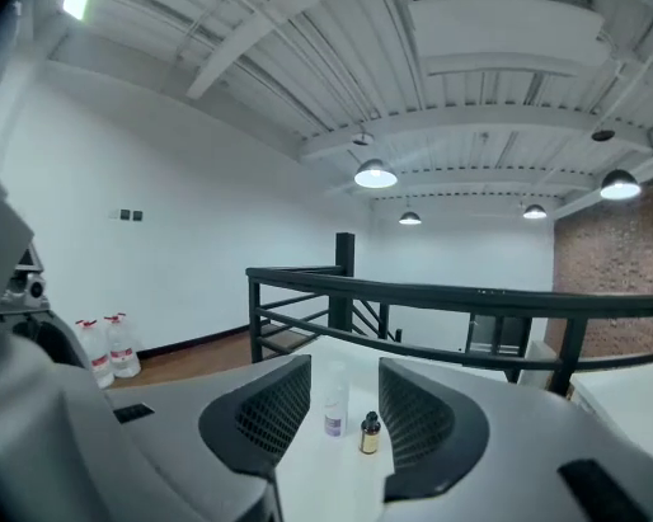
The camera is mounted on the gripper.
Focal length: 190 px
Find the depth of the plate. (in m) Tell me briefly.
This image doesn't seem to have a plate in it.

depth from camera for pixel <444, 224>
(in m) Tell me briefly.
Approximately 4.8 m.

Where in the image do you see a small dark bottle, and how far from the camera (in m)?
<369, 435>, 0.2 m

